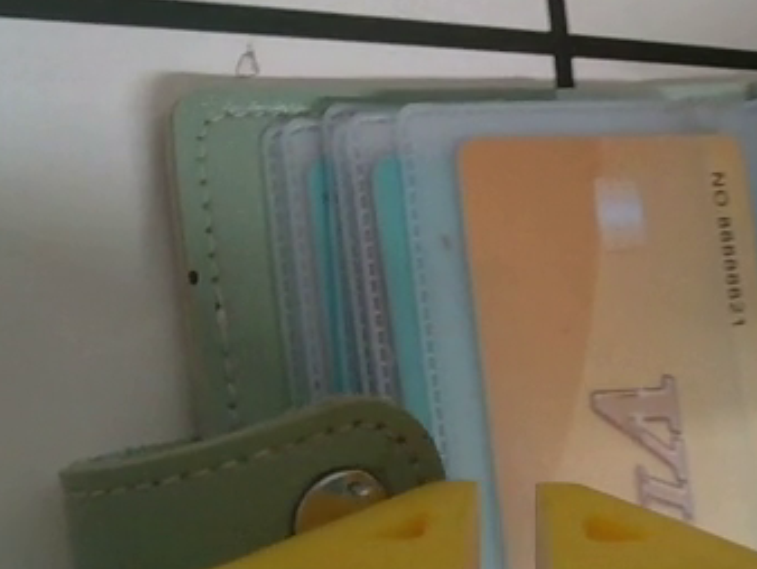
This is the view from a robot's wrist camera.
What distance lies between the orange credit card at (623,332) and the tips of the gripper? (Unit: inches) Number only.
1.6
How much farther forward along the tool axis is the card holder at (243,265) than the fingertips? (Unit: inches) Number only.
0.9
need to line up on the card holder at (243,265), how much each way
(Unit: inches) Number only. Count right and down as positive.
[-1.3, -0.7]
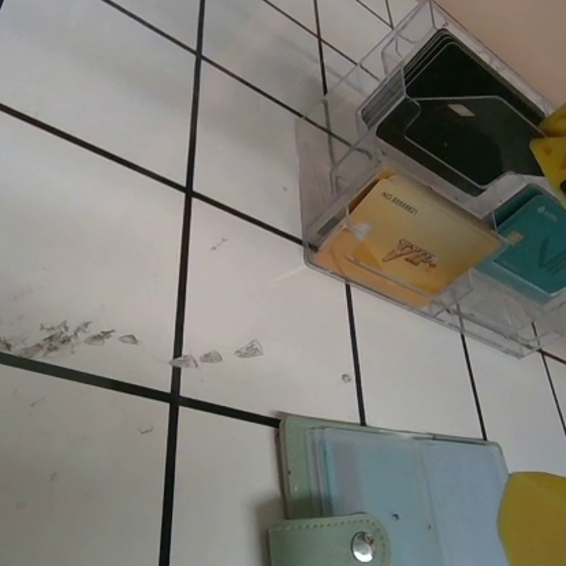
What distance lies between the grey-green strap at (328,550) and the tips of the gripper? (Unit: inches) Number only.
4.3
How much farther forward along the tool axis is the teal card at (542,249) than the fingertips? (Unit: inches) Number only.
9.2
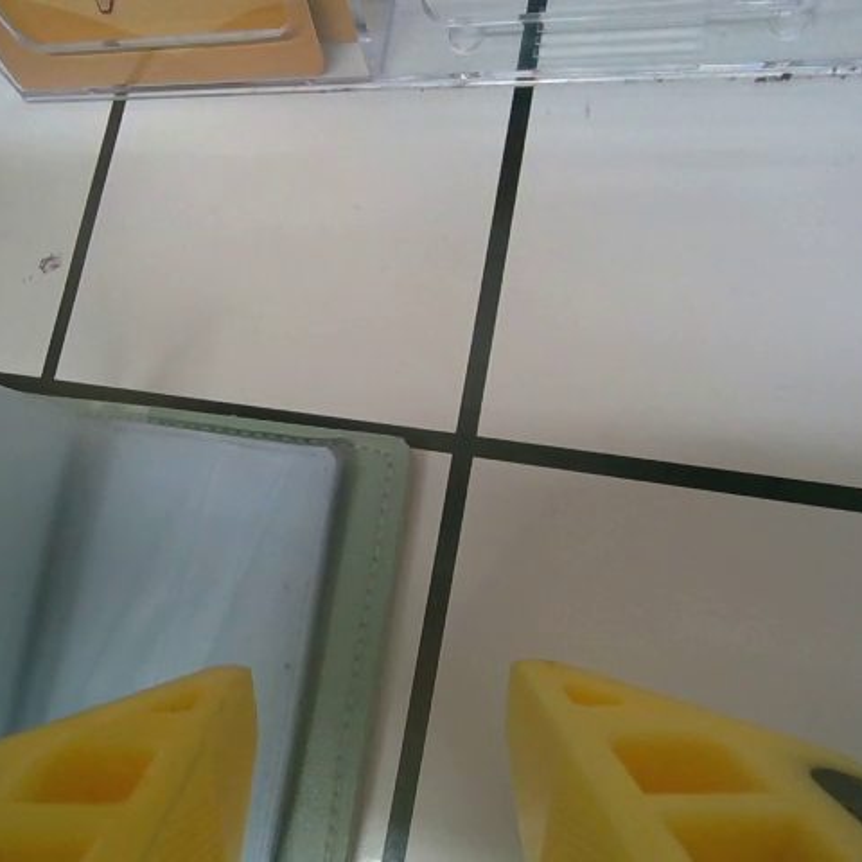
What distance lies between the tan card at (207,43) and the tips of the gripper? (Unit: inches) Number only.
5.8
